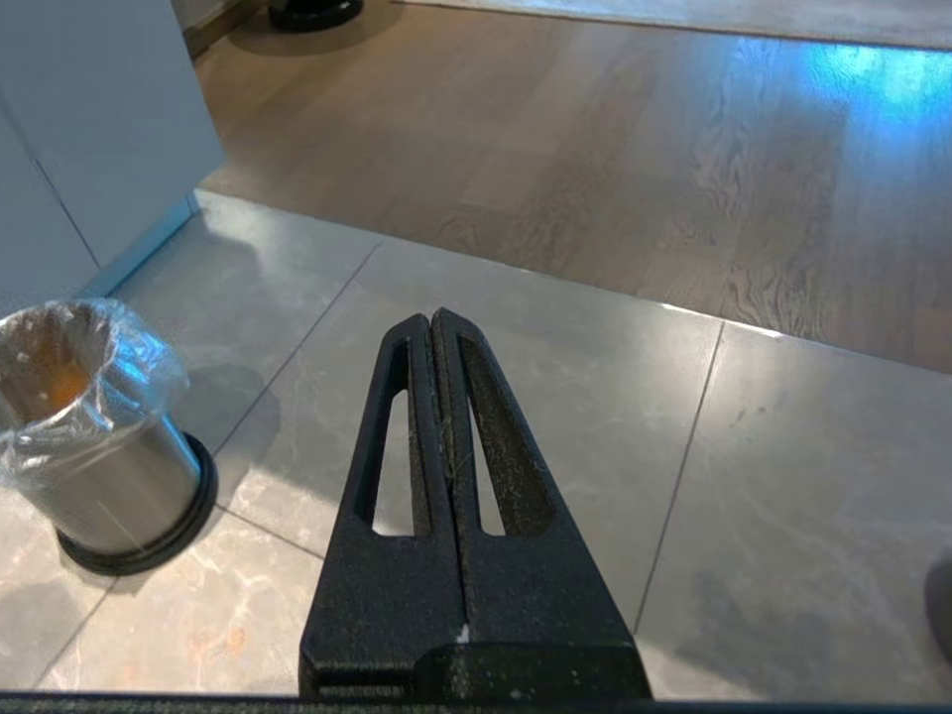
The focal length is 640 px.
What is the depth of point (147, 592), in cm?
80.0
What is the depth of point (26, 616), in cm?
79.9
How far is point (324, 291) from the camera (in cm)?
110.5
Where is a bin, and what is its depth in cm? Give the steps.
Position in the image: (75, 437)
Edges: (31, 502), (161, 340)
Apparent size = sqrt((161 - 31)^2 + (502 - 340)^2) = 208 px
Actual size ≈ 21.8 cm
Depth = focal length * actual size / apparent size = 640 * 21.8 / 208 = 67.1 cm
